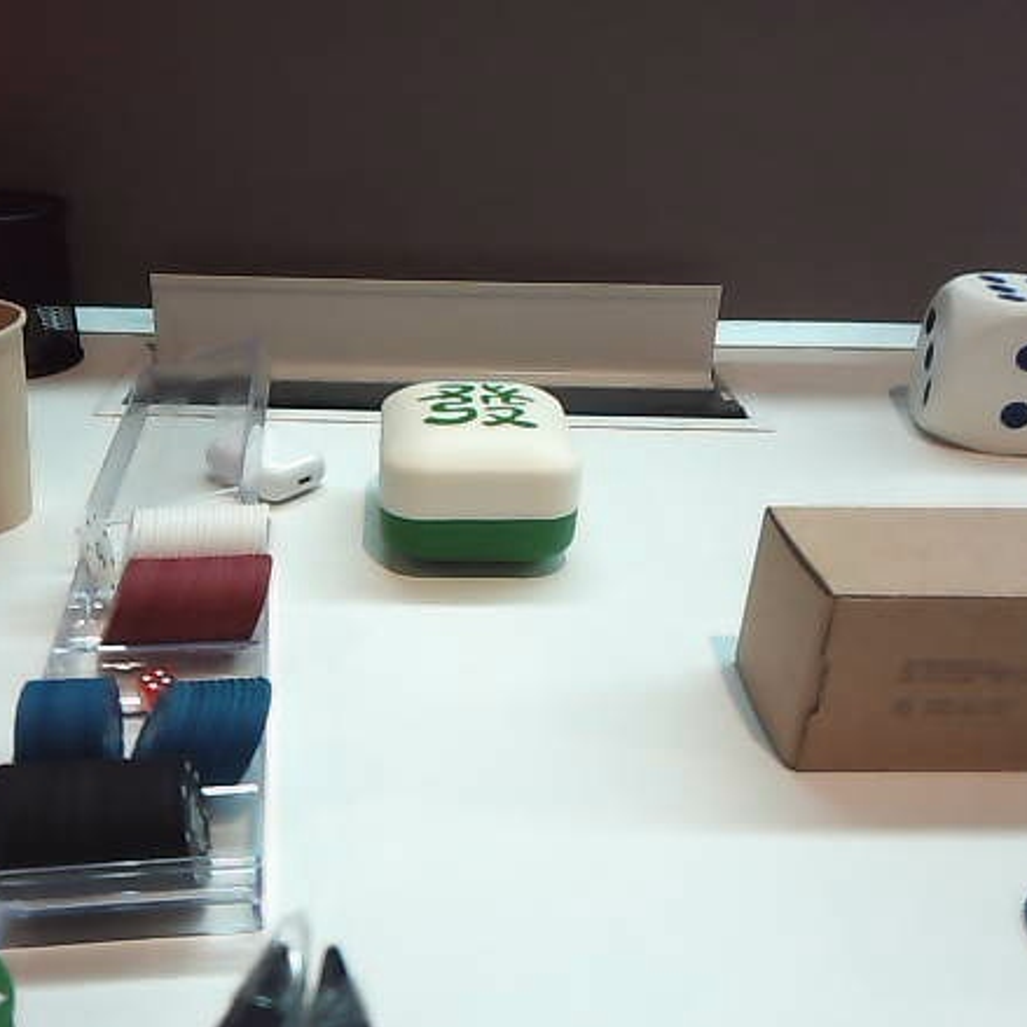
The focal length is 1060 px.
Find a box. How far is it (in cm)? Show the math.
Position in the image: (934, 637)
Edges: (933, 508), (933, 770)
Apparent size = 770 - 508 = 262 px
Actual size ≈ 8.9 cm
Distance = focal length * actual size / apparent size = 1060 * 8.9 / 262 = 36.0 cm
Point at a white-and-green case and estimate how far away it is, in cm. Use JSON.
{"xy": [478, 476], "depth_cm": 43.4}
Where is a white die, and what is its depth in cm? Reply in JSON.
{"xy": [1014, 359], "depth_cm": 55.8}
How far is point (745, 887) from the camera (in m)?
0.309
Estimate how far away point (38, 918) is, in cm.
29.5
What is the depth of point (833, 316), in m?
0.719
